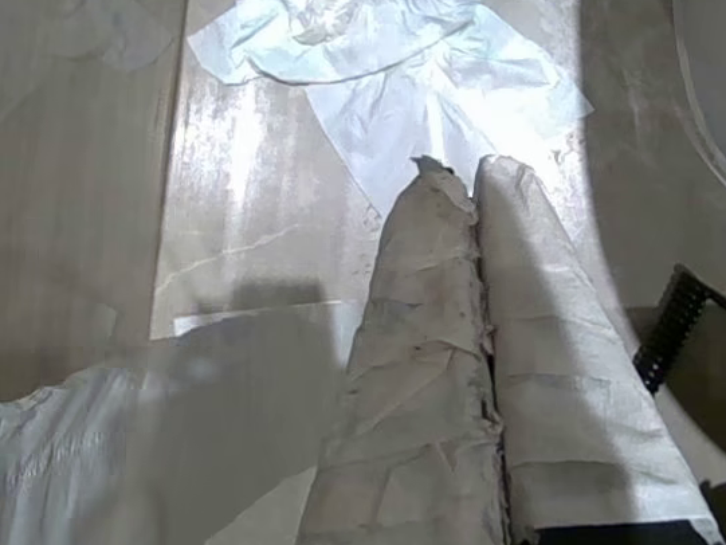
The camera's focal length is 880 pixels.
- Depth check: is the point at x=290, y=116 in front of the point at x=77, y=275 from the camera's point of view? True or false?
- False
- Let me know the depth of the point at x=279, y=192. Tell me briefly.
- Somewhere near 24.2 in.
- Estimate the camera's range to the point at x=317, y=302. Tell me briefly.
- I'd say 24.3 in.
